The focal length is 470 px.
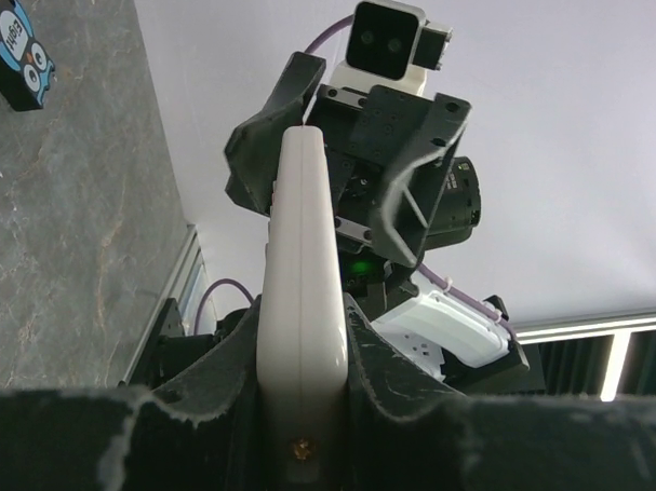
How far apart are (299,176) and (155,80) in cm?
61.2

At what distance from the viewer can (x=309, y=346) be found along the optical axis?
89 mm

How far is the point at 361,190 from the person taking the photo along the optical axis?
28.2 centimetres

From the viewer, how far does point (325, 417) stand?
3.47 inches

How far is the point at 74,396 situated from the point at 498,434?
0.032 metres

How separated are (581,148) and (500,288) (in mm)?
280

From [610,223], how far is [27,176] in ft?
2.878

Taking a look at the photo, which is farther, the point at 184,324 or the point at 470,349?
the point at 184,324

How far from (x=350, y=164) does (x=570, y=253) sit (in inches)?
28.46

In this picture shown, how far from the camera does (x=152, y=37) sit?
635mm

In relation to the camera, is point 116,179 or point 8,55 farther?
point 116,179

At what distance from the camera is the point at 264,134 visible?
22.1 cm

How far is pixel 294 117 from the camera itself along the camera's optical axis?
9.87 inches

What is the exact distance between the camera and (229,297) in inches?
33.33

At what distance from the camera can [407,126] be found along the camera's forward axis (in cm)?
27.5

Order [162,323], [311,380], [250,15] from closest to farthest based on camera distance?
[311,380], [162,323], [250,15]

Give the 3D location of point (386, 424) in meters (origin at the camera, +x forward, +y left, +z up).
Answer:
(0.058, -0.007, -0.022)

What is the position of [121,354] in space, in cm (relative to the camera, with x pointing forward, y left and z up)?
(44.1, 19.9, -10.5)

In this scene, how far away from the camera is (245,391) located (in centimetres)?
7.9

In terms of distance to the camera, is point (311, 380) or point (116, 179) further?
point (116, 179)

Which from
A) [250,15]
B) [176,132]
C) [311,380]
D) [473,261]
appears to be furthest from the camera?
[473,261]

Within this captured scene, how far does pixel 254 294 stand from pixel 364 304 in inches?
19.69

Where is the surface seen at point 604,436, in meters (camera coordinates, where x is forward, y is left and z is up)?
(0.033, -0.019, -0.013)
